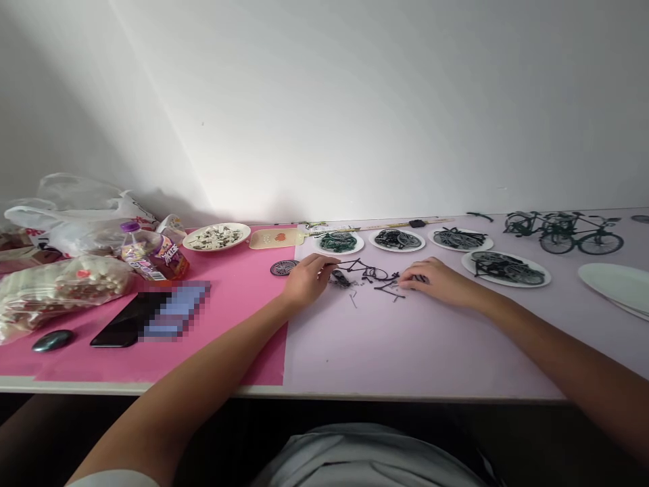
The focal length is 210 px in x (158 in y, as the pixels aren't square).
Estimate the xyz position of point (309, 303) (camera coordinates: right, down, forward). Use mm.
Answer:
(-30, 144, 380)

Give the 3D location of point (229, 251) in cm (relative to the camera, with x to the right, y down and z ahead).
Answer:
(-29.2, 3.2, 61.7)

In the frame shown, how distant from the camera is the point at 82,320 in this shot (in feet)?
1.281

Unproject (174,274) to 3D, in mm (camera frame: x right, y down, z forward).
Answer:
(-362, 98, 472)

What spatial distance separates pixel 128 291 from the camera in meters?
0.440

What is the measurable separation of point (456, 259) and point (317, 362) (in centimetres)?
44.7

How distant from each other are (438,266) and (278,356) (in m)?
0.344

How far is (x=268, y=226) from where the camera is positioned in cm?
75.0

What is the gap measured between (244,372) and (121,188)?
858 mm

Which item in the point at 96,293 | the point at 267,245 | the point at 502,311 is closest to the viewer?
the point at 502,311

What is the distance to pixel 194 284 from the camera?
466 millimetres

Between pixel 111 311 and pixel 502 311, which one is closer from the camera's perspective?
pixel 502 311

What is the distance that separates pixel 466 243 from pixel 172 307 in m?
0.738

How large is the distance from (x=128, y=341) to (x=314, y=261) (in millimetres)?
388

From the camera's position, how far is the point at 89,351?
0.325 metres

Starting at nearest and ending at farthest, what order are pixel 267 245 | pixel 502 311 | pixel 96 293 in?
pixel 502 311 < pixel 96 293 < pixel 267 245

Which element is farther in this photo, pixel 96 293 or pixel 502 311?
pixel 96 293

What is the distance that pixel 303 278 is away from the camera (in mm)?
369

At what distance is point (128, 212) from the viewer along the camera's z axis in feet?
1.954

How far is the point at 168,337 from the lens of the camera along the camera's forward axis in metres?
0.353

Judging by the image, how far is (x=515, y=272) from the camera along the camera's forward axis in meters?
0.506

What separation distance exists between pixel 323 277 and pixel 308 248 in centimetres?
21.6
